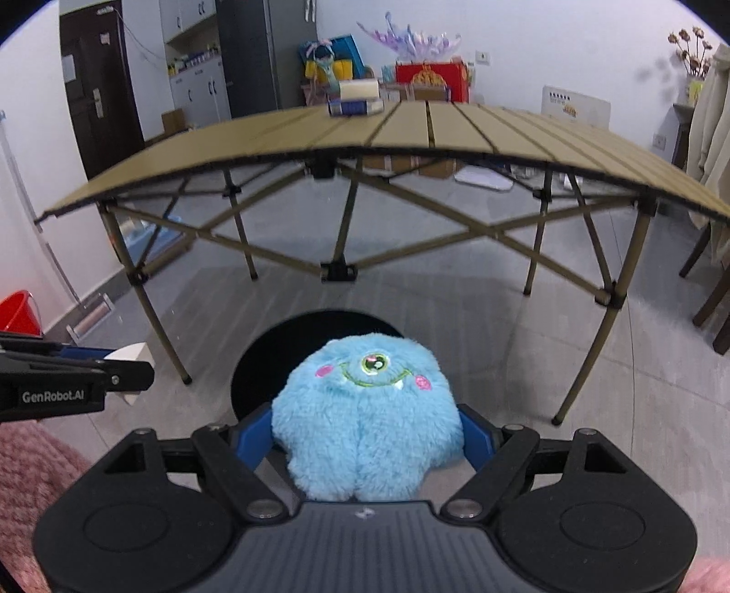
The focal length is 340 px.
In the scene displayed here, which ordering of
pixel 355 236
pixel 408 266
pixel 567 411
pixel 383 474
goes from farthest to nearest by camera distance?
pixel 355 236, pixel 408 266, pixel 567 411, pixel 383 474

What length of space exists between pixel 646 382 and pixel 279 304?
1.012m

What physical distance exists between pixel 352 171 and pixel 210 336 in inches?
26.65

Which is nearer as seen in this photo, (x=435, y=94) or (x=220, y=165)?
(x=220, y=165)

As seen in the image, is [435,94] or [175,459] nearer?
[175,459]

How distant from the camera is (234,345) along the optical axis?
820mm

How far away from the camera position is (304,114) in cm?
56.7

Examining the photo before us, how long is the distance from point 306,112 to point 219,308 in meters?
0.608

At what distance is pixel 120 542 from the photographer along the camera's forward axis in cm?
3.7

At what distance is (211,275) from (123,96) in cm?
298.7

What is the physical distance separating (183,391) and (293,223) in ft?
2.806

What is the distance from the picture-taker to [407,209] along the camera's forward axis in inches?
53.43

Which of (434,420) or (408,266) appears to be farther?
(408,266)

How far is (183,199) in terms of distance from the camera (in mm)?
1817

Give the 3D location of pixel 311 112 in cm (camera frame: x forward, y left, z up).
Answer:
(59.2, 11.6, 45.0)

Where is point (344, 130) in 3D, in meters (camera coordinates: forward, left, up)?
(0.353, 0.027, 0.236)

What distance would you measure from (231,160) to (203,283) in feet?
2.782

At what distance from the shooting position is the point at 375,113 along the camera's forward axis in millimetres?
471

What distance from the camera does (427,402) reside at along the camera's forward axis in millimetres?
121

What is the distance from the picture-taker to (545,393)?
65.3 centimetres

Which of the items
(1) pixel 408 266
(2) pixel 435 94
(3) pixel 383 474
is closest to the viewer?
(3) pixel 383 474

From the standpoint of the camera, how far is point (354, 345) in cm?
14.7

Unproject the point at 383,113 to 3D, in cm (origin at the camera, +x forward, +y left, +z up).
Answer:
(47.6, -2.7, 35.4)
